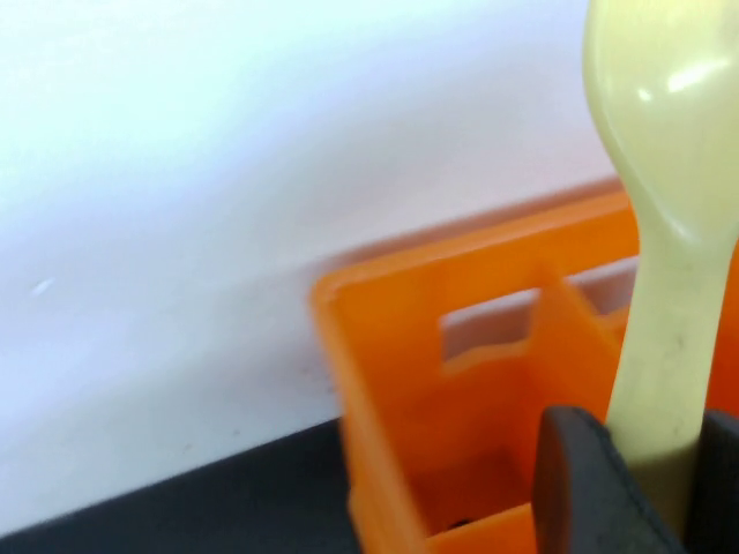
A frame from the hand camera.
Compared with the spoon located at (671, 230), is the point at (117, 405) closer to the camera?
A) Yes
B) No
B
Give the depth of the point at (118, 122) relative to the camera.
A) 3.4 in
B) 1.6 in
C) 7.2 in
C
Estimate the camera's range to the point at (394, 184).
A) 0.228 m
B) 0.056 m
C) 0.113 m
A
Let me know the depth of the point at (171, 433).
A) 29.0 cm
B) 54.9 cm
A
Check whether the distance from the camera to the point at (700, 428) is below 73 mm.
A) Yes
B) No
B
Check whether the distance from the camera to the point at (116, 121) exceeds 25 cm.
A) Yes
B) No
B
